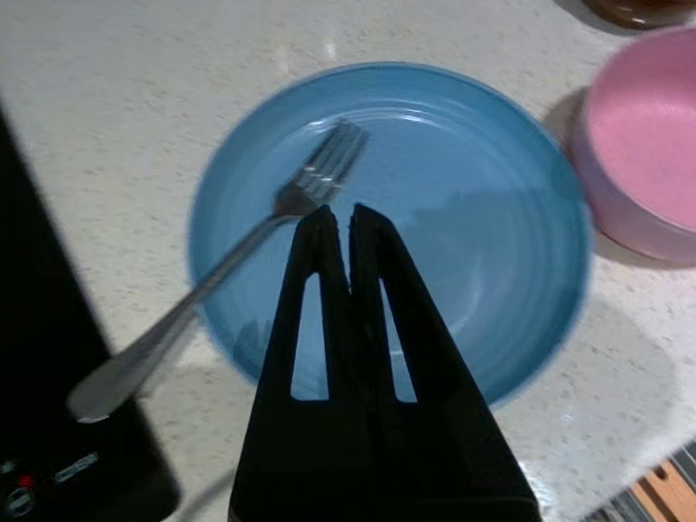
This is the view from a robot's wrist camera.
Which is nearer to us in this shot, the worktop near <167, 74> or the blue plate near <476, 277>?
The blue plate is the nearer one.
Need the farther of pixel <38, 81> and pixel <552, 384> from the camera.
That's pixel <38, 81>.
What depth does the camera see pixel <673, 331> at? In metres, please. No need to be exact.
Roughly 0.30 metres.
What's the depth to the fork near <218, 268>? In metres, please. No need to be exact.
The fork near <218, 268> sits about 0.30 metres away.
